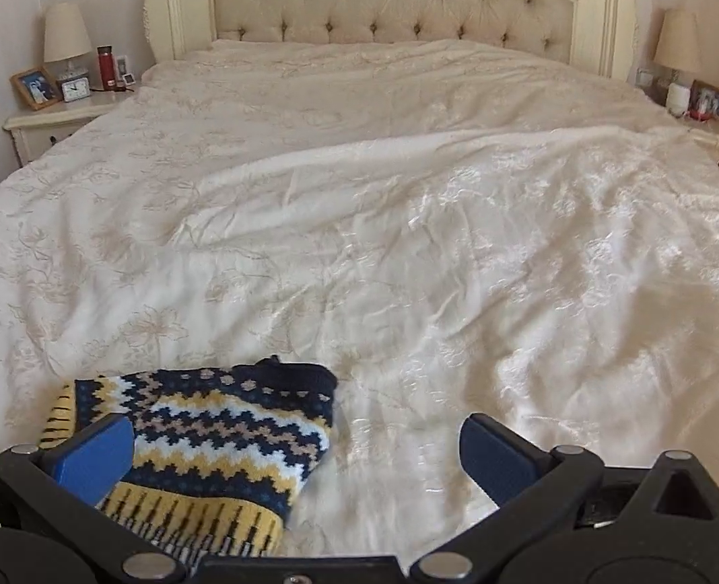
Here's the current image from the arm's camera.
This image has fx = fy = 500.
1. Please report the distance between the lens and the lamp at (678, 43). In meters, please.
1.359 m.
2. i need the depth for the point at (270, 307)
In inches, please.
20.1 in.
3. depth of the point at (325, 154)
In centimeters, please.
83.1 cm.
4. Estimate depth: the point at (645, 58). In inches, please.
59.4 in.
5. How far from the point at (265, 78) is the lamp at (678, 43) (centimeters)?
143.8 cm.
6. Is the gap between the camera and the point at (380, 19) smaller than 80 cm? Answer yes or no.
No.
